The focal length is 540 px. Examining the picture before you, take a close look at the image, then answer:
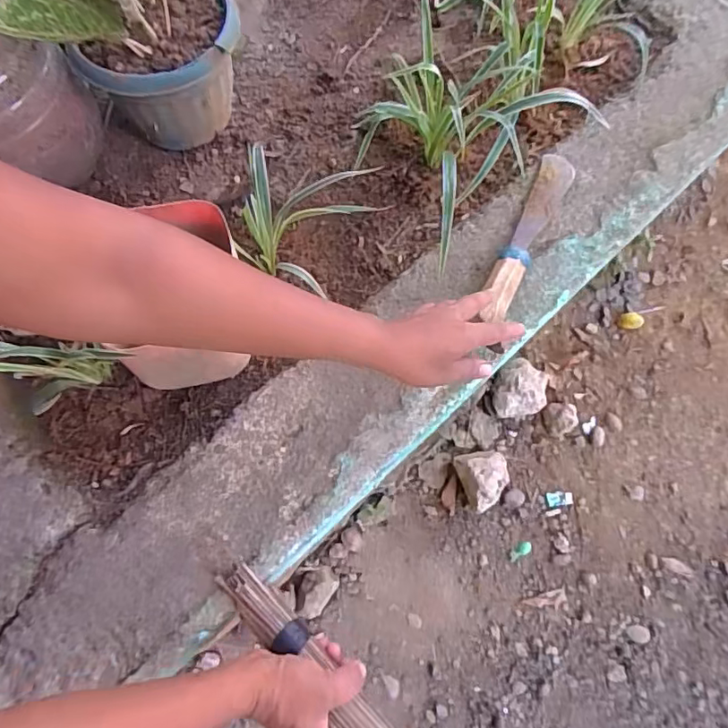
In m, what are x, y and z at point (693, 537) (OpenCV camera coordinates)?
(0.627, 0.328, 1.112)

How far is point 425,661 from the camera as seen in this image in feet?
3.425

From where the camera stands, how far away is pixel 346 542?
42.25 inches

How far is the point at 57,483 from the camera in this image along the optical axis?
0.538 metres

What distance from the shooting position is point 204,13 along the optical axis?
577 mm

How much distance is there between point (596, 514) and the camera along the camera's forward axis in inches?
44.39

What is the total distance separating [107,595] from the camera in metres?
0.497

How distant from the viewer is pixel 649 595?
3.536ft

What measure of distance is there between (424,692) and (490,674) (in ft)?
0.407

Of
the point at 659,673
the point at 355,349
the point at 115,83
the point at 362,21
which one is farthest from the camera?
the point at 659,673

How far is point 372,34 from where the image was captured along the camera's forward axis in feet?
2.542

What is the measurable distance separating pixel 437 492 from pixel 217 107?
2.733 feet

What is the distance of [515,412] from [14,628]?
933 mm

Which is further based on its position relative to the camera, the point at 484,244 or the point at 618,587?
the point at 618,587

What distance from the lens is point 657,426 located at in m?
1.187

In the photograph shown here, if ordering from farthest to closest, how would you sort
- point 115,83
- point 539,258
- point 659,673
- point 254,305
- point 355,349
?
point 659,673 → point 539,258 → point 115,83 → point 355,349 → point 254,305

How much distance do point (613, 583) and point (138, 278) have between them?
3.564 ft

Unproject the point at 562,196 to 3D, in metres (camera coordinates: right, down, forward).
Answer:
(0.237, -0.205, 0.660)

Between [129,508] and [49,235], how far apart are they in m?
0.360

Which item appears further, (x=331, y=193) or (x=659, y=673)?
(x=659, y=673)

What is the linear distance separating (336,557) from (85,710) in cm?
74.3

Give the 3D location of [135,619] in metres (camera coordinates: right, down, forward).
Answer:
(-0.210, 0.230, 0.492)
